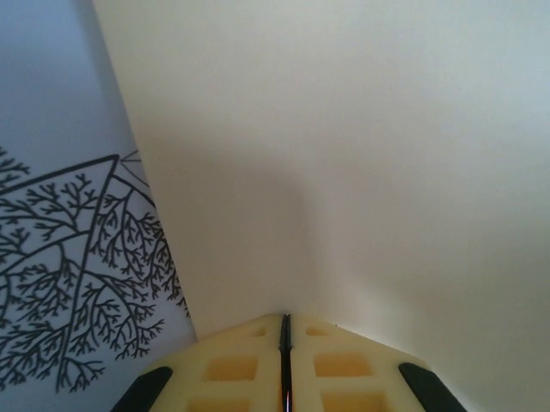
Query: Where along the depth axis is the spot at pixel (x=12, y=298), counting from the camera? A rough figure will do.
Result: Around 2 inches.
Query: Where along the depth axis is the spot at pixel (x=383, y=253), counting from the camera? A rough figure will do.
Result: Around 4 inches.
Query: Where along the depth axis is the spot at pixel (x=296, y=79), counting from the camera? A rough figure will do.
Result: Around 3 inches.
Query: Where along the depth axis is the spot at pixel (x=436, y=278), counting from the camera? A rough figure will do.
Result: Around 4 inches.
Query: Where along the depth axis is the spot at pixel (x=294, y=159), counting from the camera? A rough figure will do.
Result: Around 3 inches.
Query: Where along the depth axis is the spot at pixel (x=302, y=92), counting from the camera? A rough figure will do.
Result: Around 3 inches.
